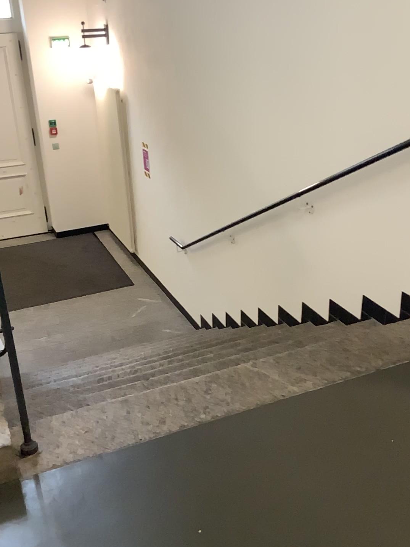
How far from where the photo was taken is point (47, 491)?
198 centimetres

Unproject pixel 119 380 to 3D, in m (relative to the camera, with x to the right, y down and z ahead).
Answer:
(-0.42, 0.53, 3.01)

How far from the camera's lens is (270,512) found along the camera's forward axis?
1.87 m

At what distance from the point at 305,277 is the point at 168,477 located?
2085 millimetres

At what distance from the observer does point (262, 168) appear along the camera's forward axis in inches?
161

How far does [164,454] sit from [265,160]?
240 cm

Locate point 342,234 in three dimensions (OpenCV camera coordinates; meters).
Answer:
(0.77, -0.22, 3.39)

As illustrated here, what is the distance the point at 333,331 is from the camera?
3.02 meters

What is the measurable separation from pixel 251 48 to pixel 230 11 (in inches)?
15.3

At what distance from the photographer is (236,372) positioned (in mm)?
2655

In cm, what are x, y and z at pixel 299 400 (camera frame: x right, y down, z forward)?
(37, 50, 240)

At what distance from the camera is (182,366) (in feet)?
10.2

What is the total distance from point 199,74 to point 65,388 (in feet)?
9.37

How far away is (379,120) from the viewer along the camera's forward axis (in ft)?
9.48

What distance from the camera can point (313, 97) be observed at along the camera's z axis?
336 centimetres

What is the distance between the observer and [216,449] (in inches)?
84.6

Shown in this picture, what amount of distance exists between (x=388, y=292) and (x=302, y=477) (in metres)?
1.38
